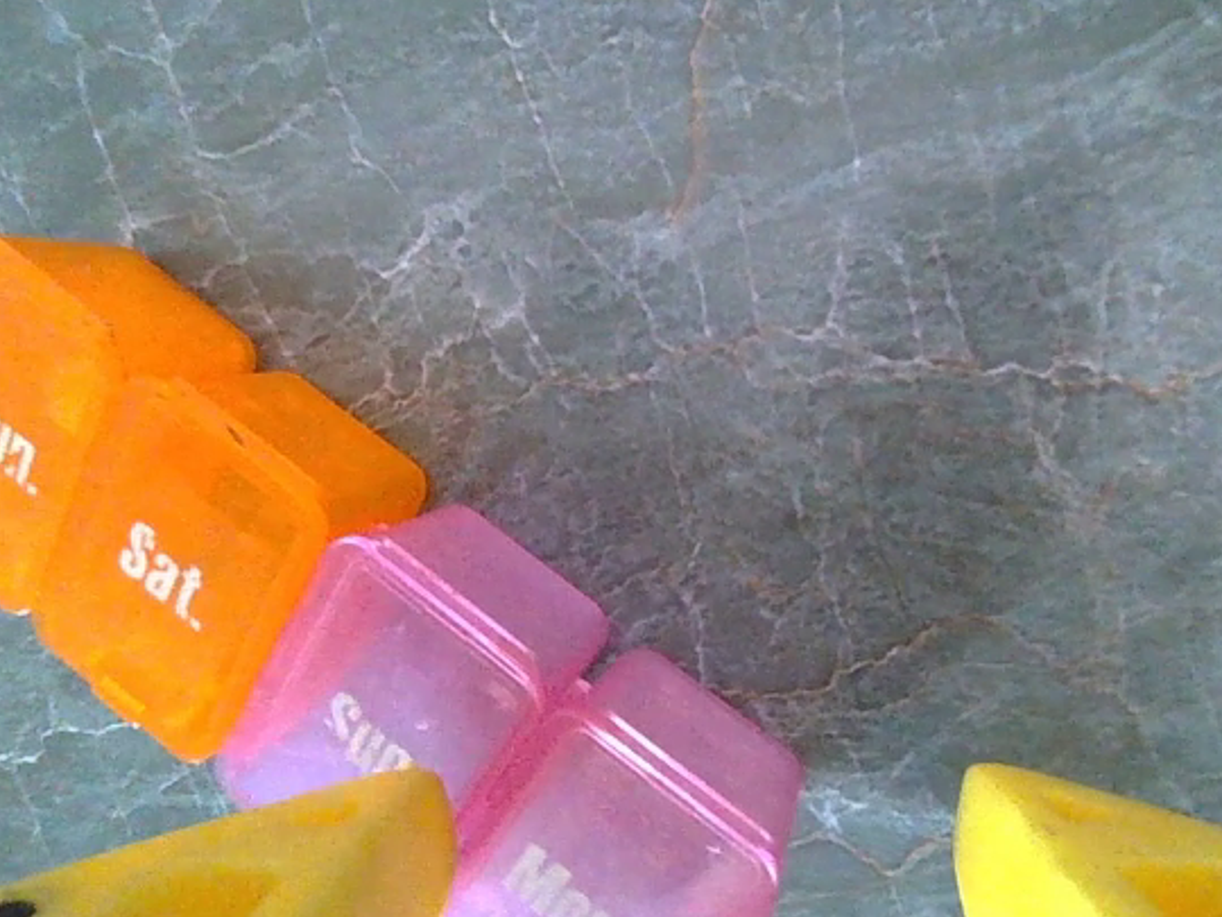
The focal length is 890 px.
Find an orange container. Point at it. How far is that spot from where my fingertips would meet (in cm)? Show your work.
Where the fingertips would meet: at (700, 807), depth ≈ 9.3 cm
Orange container: at (218, 487), depth ≈ 9.3 cm
Forward = object depth − fingertip depth = 9.3 − 9.3 = 0.0 cm
Right of the fingertips ≈ -5.1 cm
Down from the fingertips ≈ -3.4 cm
Straight-line distance = √(forward² + right² + down²) = √(0.0² + (-5.1)² + (-3.4)²) = 6.1 cm
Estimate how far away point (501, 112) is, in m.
0.10
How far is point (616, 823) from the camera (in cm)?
8.6
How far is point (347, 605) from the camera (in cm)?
9.0
